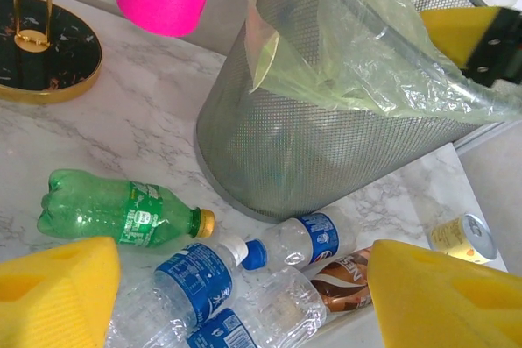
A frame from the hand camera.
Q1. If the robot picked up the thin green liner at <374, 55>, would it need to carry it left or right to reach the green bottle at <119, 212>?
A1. left

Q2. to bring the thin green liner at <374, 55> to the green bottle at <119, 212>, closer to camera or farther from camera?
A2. farther

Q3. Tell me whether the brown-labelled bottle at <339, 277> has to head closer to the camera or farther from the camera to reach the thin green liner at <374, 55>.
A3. closer

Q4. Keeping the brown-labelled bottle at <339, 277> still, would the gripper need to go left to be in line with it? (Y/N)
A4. N

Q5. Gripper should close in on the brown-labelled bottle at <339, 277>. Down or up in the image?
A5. down

